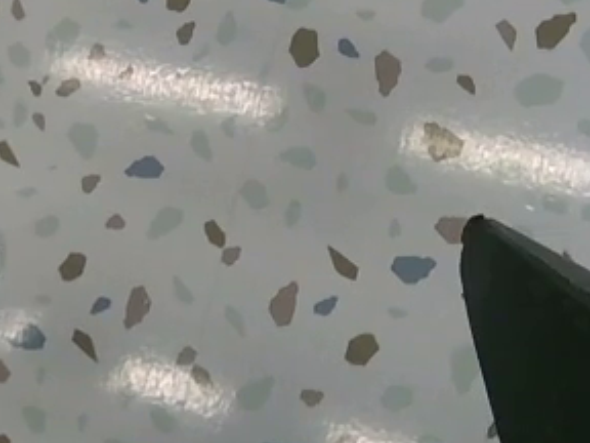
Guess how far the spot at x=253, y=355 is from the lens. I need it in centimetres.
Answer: Approximately 37.4 cm
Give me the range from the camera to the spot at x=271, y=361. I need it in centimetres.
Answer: Approximately 37.2 cm
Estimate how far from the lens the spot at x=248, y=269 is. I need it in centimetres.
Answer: Approximately 37.6 cm
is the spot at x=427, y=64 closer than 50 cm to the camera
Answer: Yes
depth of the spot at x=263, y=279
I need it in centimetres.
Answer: Approximately 37.4 cm
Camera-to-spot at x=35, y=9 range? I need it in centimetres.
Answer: Approximately 40.6 cm
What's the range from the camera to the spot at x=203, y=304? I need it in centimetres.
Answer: Approximately 38.0 cm
